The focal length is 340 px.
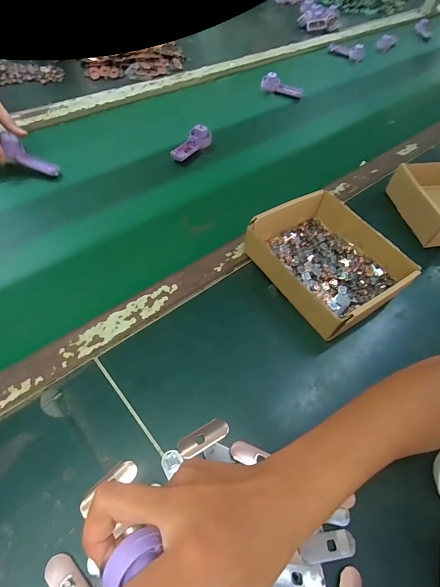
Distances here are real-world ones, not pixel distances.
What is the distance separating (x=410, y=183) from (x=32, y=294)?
1.782 ft

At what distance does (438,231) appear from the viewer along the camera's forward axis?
0.470 m

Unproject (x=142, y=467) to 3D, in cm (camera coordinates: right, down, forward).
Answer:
(-6.7, 15.0, 29.3)

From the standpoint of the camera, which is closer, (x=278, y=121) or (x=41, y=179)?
(x=41, y=179)

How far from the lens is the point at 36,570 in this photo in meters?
0.247

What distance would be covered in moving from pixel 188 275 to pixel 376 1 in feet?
4.356

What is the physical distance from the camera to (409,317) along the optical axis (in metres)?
0.430

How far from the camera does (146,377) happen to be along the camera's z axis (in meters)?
0.343

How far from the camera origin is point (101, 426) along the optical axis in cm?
31.1

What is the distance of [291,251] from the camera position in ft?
1.490

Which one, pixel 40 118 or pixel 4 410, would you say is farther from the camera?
pixel 40 118

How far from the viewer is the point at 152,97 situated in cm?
68.5

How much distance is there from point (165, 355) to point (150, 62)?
2.335 feet

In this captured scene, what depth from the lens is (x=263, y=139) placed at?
64.0 cm

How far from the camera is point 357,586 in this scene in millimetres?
264

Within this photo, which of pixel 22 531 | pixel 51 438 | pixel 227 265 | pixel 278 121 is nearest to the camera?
pixel 22 531

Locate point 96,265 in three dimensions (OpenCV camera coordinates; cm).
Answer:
(-16.3, -3.7, 44.7)

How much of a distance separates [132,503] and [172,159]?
51.0cm

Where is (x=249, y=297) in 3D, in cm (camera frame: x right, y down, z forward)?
(3.7, 0.4, 41.6)

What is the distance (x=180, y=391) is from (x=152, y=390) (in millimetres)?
28

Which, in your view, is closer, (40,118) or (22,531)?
(22,531)

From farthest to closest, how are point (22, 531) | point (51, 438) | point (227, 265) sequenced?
point (227, 265) > point (51, 438) > point (22, 531)

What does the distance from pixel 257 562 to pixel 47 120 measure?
68.9cm
